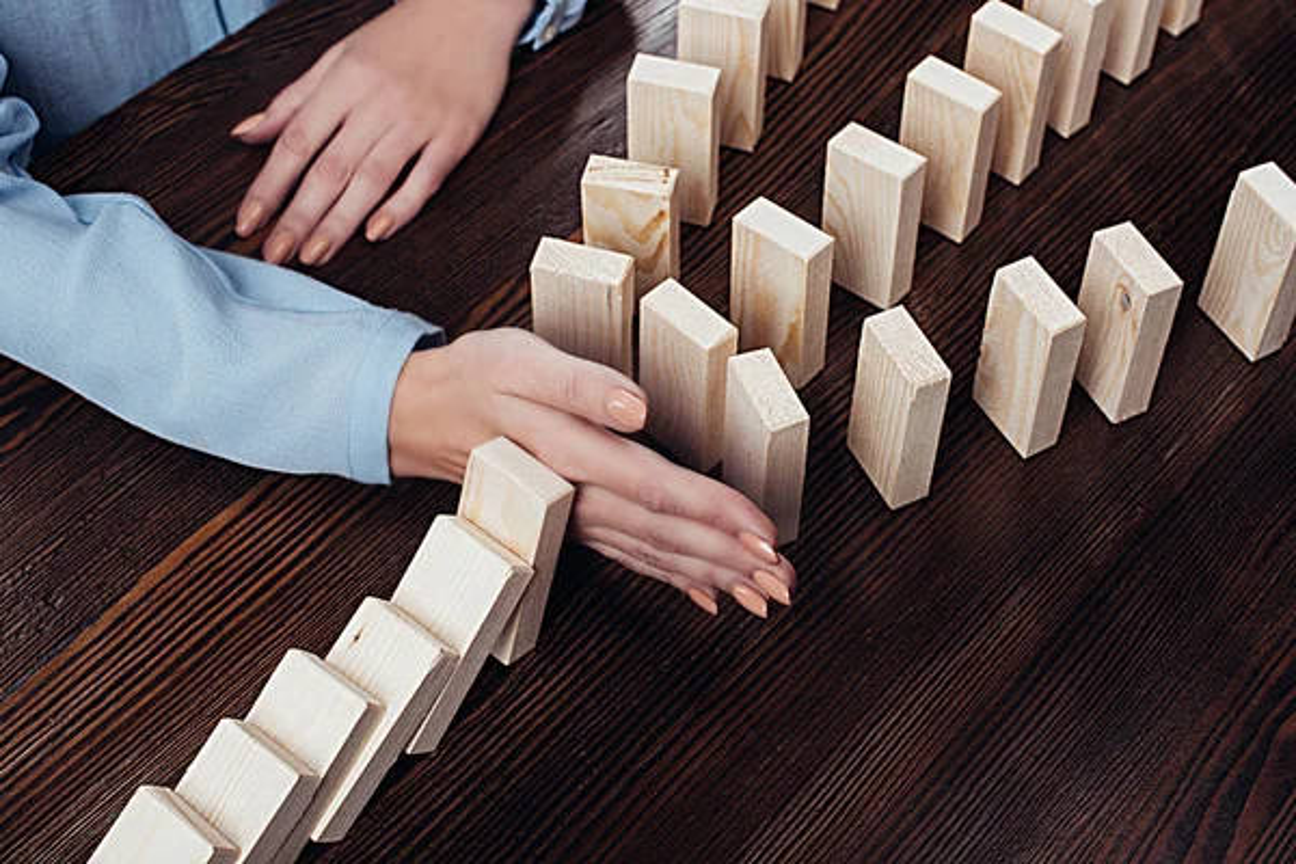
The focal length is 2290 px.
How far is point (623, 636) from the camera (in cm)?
82.9
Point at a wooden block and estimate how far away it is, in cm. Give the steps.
Pixel: (394, 685)
Edge pixels: (340, 839), (405, 614)
Apparent size = √((405 - 340)² + (839 - 614)²) = 234 px
Actual size ≈ 8.0 cm
Distance from the camera = focal length × actual size / apparent size = 2290 × 8.0 / 234 = 78.3 cm
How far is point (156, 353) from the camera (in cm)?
88.7
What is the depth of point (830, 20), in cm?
102.5
